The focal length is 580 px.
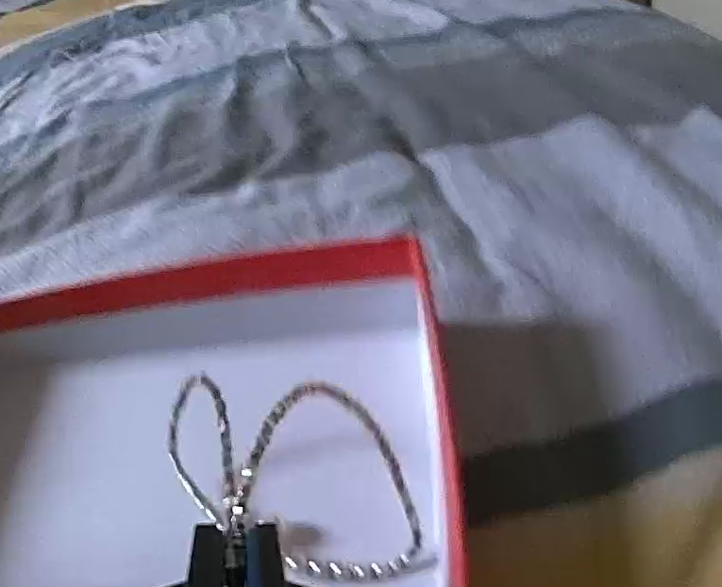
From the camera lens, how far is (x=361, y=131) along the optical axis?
1.085ft

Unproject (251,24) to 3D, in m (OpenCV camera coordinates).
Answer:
(-0.113, -0.326, 0.634)

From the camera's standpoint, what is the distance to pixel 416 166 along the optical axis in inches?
11.47

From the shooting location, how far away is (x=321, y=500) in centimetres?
16.0

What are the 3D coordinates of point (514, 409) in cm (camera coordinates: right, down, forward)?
(4.9, 3.4, 17.5)

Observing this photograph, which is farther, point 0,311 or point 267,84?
point 267,84

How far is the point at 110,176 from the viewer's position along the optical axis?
1.130 ft

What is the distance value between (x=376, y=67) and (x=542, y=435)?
33.9 centimetres

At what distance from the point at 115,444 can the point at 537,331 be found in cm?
15.2

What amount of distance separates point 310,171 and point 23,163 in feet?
0.91

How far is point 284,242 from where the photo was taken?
0.820 feet

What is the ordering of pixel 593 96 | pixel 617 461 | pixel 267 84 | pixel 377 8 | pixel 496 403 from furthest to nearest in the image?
pixel 377 8, pixel 267 84, pixel 593 96, pixel 496 403, pixel 617 461

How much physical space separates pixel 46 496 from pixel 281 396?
0.09 metres

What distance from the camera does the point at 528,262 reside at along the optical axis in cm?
22.4

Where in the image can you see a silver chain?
(238, 515)

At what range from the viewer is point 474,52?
0.43 meters

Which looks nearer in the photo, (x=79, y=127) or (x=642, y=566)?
(x=642, y=566)

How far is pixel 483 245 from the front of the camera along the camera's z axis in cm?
23.6
